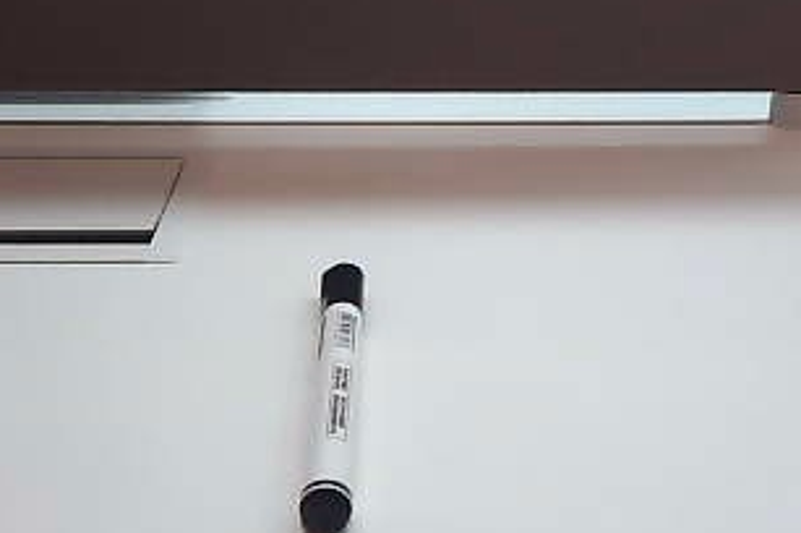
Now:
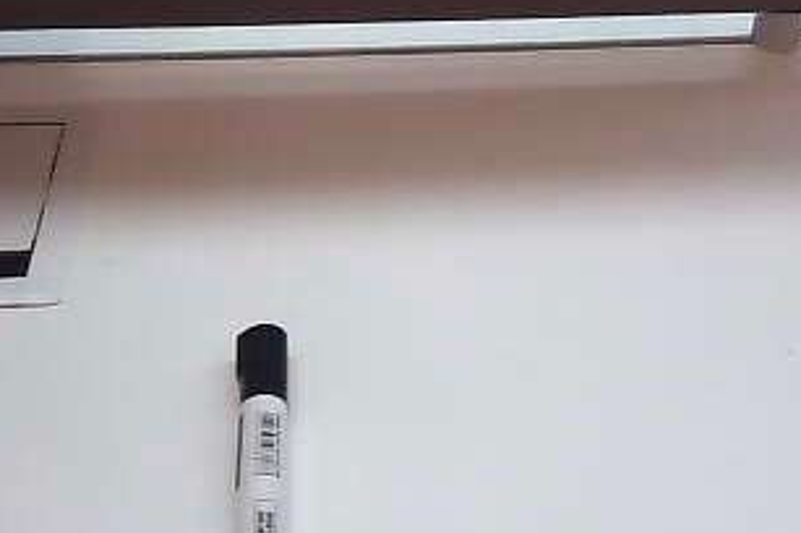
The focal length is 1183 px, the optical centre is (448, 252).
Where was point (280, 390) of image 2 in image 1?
[356, 304]
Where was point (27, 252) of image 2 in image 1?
[151, 230]
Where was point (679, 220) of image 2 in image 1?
[702, 226]
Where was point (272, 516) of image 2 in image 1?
[348, 371]
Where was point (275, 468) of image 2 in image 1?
[351, 346]
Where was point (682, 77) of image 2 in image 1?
[707, 142]
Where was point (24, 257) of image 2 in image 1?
[149, 233]
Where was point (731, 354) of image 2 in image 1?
[745, 304]
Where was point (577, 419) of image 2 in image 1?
[609, 338]
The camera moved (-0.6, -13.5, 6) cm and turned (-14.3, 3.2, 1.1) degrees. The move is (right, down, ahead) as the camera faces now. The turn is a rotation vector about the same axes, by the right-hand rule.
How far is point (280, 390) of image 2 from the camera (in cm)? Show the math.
Match in image 1: (356, 304)
Lens distortion: small
Corrected for the turn = (356, 304) rotated by (14.3, -3.2, -1.1) degrees = (284, 7)
Shift in y = 7 - 390 = -383 px
Pixels from centre = 7 - 252 = -245 px
Depth = (focal length * move down - pixels from centre * move ahead) / shift = (1183 * (-13.5) - (-245) * 6) / (-383) = (-15970.5 - (-1470)) / (-383) = -14500.5 / (-383) = 37.9 cm
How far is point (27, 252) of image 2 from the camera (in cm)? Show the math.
Match in image 1: (151, 230)
Lens distortion: small
Corrected for the turn = (151, 230) rotated by (14.3, -3.2, -1.1) degrees = (64, -69)
Shift in y = -69 - 252 = -321 px
Pixels from centre = -69 - 252 = -321 px
Depth = (focal length * move down - pixels from centre * move ahead) / shift = (1183 * (-13.5) - (-321) * 6) / (-321) = (-15970.5 - (-1926)) / (-321) = -14044.5 / (-321) = 43.8 cm
